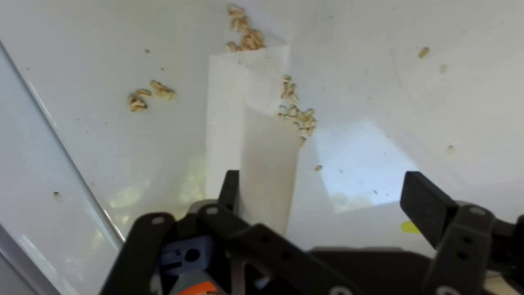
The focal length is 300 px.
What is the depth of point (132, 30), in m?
0.193
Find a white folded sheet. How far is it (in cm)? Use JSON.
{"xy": [268, 155], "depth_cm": 24.5}
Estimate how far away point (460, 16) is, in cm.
19.9
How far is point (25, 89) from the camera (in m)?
0.209
